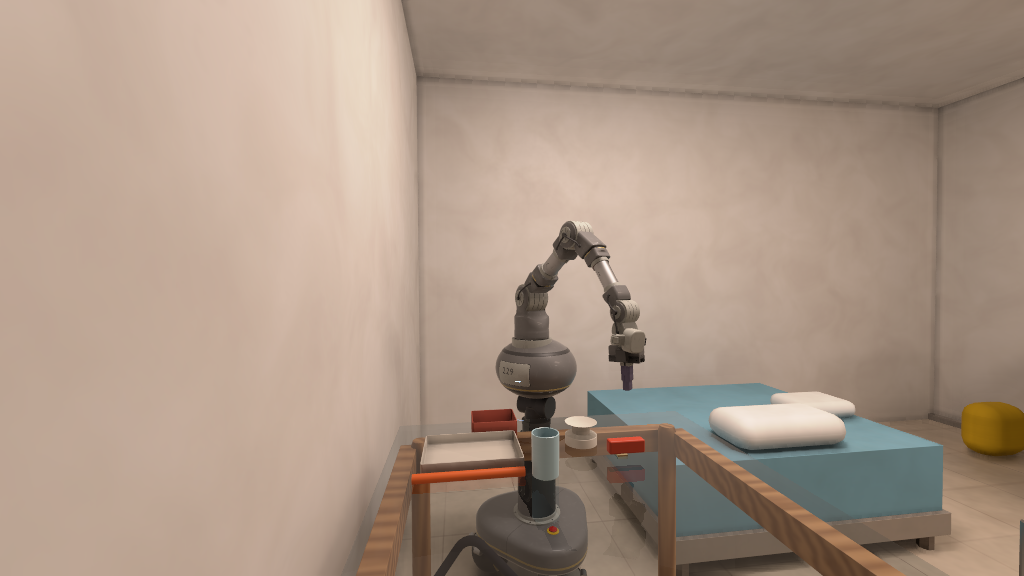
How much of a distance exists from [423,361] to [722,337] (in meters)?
2.359

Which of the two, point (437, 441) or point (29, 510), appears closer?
point (29, 510)

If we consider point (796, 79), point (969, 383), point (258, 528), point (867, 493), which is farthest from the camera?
point (969, 383)

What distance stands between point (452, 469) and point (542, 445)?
22.5 cm

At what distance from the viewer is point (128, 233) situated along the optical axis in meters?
0.339

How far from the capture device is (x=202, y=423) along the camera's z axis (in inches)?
17.12

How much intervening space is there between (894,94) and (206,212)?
4598mm

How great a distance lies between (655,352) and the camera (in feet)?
10.278

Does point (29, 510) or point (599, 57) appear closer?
point (29, 510)

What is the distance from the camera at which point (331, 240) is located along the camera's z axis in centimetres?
88.7

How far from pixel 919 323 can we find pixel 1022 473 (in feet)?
4.318

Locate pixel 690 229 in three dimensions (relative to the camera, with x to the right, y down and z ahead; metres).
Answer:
(1.411, -0.462, 3.153)

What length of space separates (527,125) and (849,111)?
8.974 feet

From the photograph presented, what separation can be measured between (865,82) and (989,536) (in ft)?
9.688

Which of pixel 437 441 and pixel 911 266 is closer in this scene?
pixel 437 441

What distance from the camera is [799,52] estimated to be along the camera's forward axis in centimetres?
258.2

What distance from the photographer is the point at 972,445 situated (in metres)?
2.778

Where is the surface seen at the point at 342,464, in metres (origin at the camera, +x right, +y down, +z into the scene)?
(-0.406, 0.422, 0.955)

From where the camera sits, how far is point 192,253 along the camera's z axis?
421 millimetres

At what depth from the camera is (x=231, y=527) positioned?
1.601ft

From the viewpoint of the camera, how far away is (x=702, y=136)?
315.2 cm

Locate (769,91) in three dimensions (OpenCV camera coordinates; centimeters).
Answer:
(201.3, -153.6, 311.8)

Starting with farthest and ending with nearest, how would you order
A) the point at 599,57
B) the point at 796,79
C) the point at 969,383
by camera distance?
the point at 969,383
the point at 796,79
the point at 599,57
